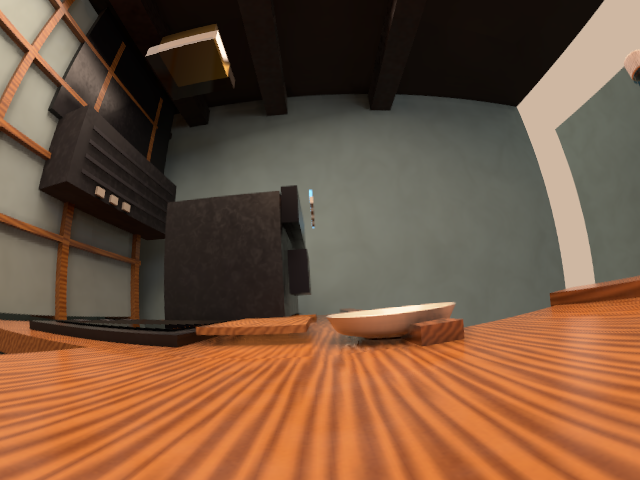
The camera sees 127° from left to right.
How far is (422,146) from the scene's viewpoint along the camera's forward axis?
8.220 feet

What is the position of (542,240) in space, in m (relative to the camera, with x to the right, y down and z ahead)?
(2.228, 0.005, 2.308)

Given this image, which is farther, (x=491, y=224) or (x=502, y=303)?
(x=491, y=224)

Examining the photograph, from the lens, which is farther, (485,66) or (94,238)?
(485,66)

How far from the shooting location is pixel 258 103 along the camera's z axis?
102.80 inches

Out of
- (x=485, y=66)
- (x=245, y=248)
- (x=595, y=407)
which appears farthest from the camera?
(x=485, y=66)

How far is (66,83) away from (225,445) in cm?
179.2

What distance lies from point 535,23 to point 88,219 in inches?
141.63

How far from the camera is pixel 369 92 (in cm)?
253.0

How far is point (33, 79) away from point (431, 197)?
114.13 inches

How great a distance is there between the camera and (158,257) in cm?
227.1

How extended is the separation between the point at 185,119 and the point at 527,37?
3.290 metres

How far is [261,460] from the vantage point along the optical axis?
0.107m

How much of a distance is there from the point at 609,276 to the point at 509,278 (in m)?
2.418

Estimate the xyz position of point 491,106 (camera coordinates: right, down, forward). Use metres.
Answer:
(1.949, -1.517, 2.651)

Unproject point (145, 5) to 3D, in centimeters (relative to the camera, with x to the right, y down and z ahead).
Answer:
(-110.6, -148.6, 116.7)

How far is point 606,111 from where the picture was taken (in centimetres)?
229.2

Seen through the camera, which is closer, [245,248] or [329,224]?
[245,248]

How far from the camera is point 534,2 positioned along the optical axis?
4.158ft

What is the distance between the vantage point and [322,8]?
5.317 ft

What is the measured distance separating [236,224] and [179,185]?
5.518 feet

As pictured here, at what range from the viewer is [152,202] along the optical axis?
1.663 m

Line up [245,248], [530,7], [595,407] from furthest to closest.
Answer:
1. [530,7]
2. [245,248]
3. [595,407]
